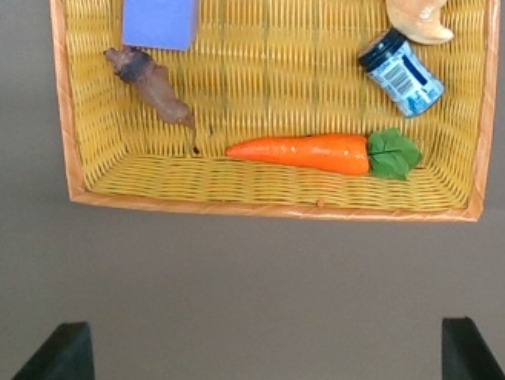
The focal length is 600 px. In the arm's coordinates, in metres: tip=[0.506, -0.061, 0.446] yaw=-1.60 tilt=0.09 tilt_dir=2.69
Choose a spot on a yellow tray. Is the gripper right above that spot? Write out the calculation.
Yellow tray: at (275, 202)
Where the gripper would land: (310, 85)
Error right in the image ≈ -0.033 m
Error up in the image ≈ -0.103 m
Image right, in the arm's axes = (cos(yaw), sin(yaw)) = (cos(-1.60), sin(-1.60)) = (-0.029, -1.000)
Image up, in the arm's axes = (-sin(yaw), cos(yaw)) = (1.000, -0.029)
Move = error right × image right + error up × image up = -0.033 × (-0.029, -1.000) + (-0.103) × (1.000, -0.029) = (-0.102, 0.036) m
New position = tip + move = (0.506, -0.061) + (-0.102, 0.036) = (0.404, -0.025) m
Distance to move = √((-0.102)² + 0.036²) = 0.108 m
Lined up (within 0.02 m)? 0.108 ≥ 0.02, so no
